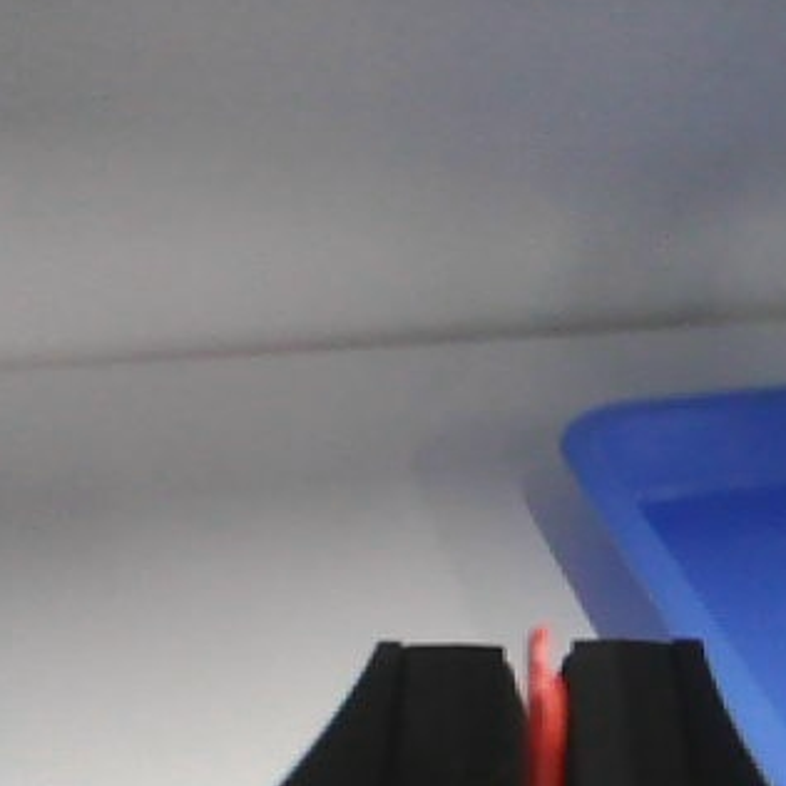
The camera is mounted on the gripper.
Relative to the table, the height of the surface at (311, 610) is 0 mm.
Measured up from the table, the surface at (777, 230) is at 41 mm.
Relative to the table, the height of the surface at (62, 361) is 0 mm.
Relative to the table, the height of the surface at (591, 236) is 43 mm.
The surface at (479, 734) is 162 mm above the table.
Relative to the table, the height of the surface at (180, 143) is 92 mm.
